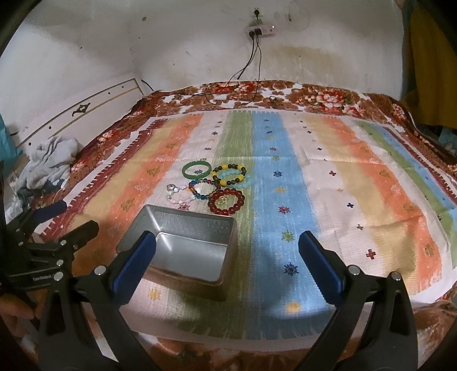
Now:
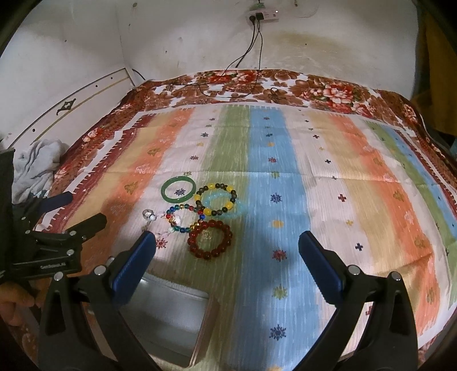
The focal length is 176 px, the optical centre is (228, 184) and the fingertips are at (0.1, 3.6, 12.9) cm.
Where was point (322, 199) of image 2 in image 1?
[316, 174]
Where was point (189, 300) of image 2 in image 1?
[211, 247]
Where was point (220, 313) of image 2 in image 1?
[238, 255]
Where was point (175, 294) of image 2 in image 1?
[199, 244]
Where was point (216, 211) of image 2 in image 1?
[230, 181]
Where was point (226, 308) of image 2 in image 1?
[244, 250]
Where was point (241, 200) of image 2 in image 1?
[250, 175]
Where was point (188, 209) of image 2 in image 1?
[207, 183]
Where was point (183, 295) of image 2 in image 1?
[206, 243]
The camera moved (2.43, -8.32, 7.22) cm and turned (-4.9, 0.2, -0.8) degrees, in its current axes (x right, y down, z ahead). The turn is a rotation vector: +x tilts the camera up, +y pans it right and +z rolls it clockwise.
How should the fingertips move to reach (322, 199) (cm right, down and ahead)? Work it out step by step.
Match in image 1: (316, 174)
Lens distortion: too large to triangulate
Depth by eye: about 30.6 cm
Right of the camera: about 18.3 cm
Down from the camera: about 2.9 cm
From the fingertips = (right, down, depth) - fingertips = (18.3, 2.9, 30.6) - (0.1, 3.6, 12.9) = (18.2, -0.7, 17.7) cm
Between the fingers? no
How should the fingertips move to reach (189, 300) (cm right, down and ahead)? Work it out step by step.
Match in image 1: (211, 247)
Lens distortion: too large to triangulate
Depth by eye: about 19.5 cm
Right of the camera: about -5.3 cm
Down from the camera: about 15.7 cm
From the fingertips = (right, down, depth) - fingertips = (-5.3, 15.7, 19.5) - (0.1, 3.6, 12.9) = (-5.4, 12.1, 6.6) cm
Between the fingers? no
